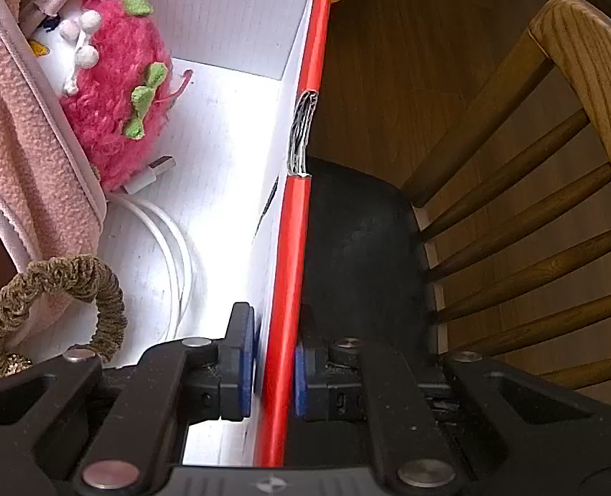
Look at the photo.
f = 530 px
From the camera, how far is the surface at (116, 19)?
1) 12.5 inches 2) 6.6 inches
2
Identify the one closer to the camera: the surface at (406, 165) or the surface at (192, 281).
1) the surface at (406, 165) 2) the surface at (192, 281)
2
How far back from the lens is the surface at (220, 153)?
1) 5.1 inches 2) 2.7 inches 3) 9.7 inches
3
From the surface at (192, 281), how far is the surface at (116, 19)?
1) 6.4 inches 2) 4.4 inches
2
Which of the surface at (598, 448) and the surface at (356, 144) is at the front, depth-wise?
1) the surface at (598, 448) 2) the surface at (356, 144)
1
